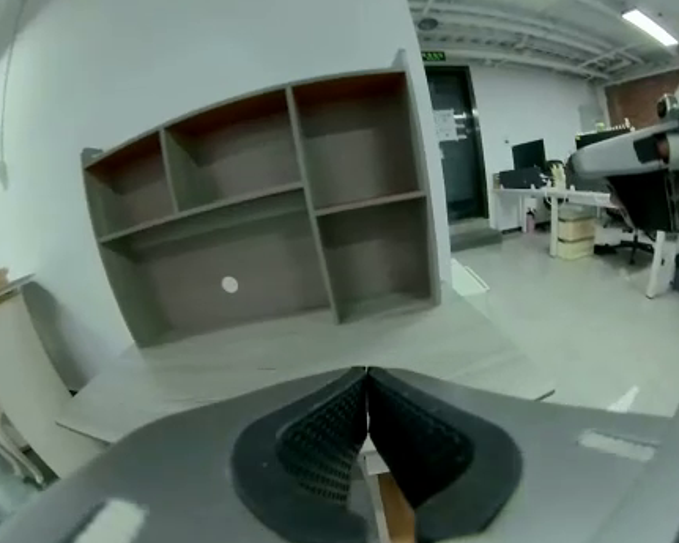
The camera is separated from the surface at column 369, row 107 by 0.51 meters.
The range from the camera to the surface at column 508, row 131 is 2.65 meters.
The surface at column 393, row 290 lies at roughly 0.65 meters from the camera.
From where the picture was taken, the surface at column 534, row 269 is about 1.91 meters away.
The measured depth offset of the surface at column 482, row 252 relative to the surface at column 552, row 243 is 0.67 meters.
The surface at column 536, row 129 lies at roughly 2.60 meters from the camera.
